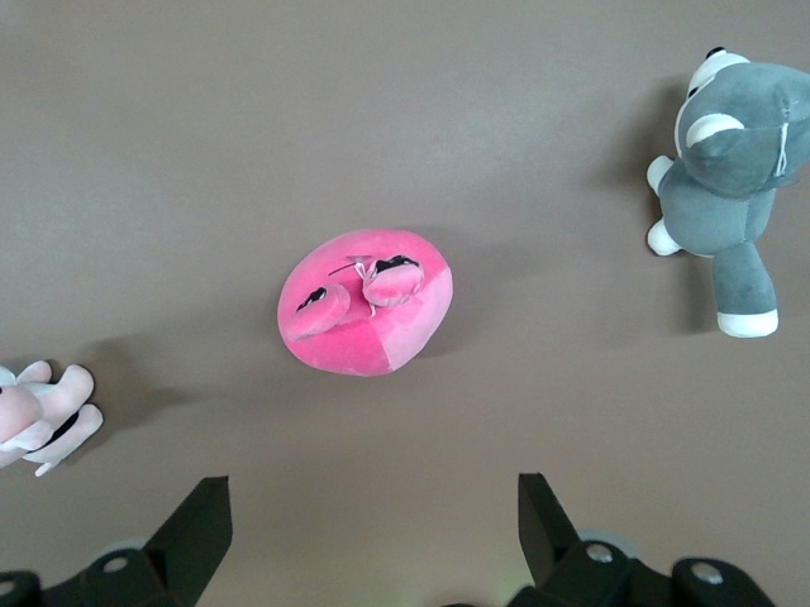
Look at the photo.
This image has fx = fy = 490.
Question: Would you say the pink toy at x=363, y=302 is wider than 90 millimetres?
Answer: Yes

